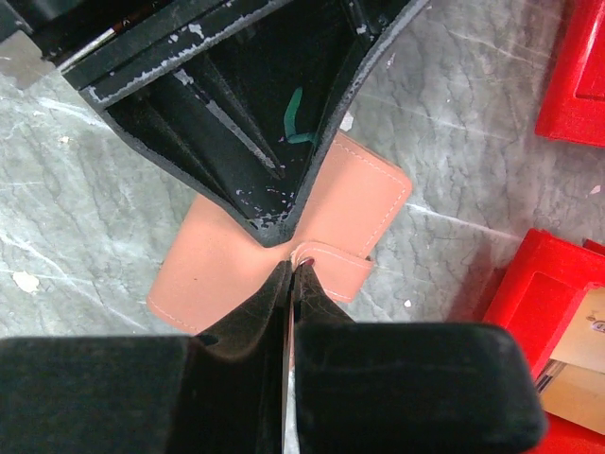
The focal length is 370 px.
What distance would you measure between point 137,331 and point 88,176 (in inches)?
3.06

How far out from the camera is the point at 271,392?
0.06m

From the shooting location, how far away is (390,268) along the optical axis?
7.26 inches

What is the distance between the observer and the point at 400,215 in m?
0.17

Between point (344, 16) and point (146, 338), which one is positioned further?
point (344, 16)

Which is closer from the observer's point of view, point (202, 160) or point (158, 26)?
point (158, 26)

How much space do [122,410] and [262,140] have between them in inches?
3.41

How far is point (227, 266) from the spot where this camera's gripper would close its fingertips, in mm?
34

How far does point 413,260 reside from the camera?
7.26 inches

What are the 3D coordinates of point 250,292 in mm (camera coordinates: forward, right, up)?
(165, -26, -30)

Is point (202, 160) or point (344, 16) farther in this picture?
point (202, 160)

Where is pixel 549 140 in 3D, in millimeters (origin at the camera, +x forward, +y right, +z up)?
(171, 112, 39)

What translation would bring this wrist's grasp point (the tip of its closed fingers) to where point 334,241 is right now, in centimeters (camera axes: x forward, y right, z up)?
(0.7, 1.3, 1.0)

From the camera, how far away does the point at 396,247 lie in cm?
18.1

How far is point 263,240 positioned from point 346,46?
0.07 m

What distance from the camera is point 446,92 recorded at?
159 millimetres

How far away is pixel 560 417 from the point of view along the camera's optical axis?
0.22 m

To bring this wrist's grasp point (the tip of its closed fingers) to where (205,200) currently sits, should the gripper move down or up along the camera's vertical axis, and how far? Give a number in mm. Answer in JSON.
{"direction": "up", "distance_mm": 27}

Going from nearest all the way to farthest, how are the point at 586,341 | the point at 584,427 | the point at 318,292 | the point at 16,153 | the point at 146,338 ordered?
the point at 146,338 < the point at 318,292 < the point at 16,153 < the point at 586,341 < the point at 584,427

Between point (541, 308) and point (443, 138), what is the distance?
3.27 inches

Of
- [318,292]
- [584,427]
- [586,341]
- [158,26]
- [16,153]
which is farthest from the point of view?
[584,427]

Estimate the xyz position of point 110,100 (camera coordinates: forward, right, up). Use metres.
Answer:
(0.081, -0.044, 0.027)

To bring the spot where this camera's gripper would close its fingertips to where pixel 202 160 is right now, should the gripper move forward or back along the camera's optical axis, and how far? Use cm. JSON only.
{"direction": "back", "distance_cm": 3.8}

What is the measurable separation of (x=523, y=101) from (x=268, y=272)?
136 millimetres

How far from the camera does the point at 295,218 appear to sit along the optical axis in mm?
131

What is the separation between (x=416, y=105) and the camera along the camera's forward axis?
0.16 m

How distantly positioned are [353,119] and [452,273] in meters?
0.09
